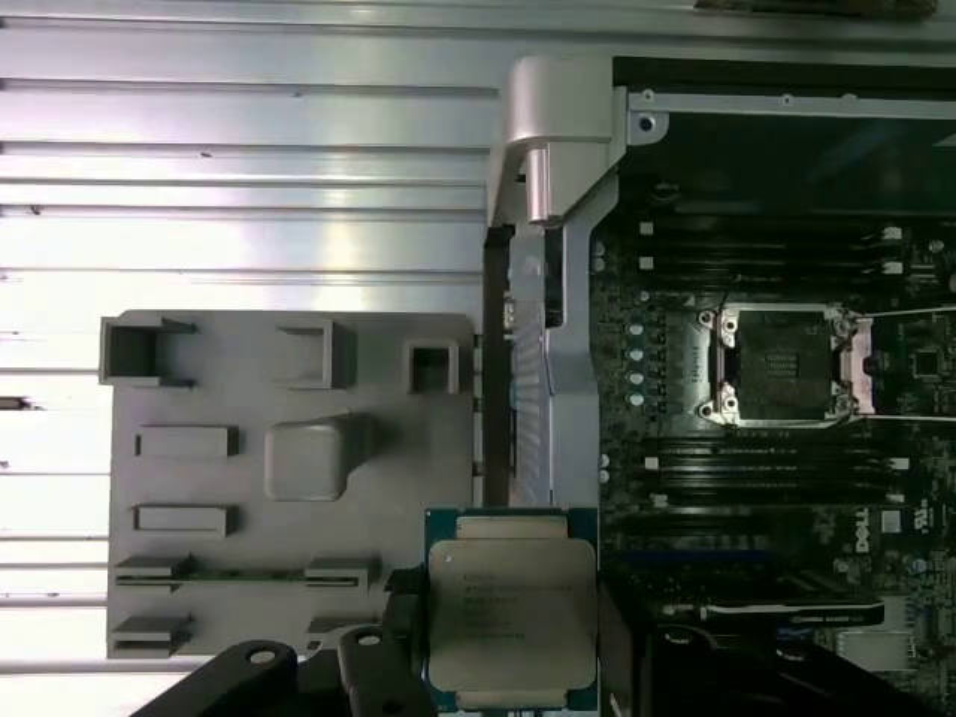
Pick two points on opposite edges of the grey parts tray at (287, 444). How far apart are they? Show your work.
Physical size ≈ 21.6 cm
Opposite edges: (111, 484), (471, 477)
Size in pixels = √((471 − 111)² + (484 − 477)²) = 360 px
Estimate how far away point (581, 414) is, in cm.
20.0
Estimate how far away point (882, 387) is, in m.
0.360
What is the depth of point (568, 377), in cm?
20.7
